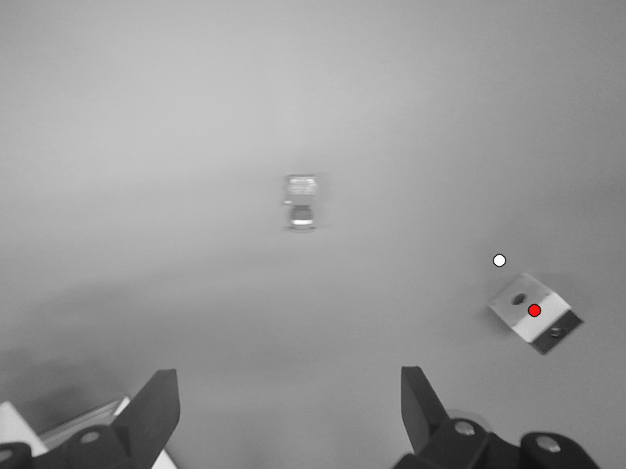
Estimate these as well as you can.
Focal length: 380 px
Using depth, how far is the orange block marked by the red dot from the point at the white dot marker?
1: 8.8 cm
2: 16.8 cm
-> 1: 8.8 cm
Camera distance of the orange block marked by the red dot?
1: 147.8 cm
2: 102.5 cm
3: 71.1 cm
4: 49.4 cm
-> 4: 49.4 cm
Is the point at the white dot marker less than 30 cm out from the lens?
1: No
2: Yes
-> 1: No
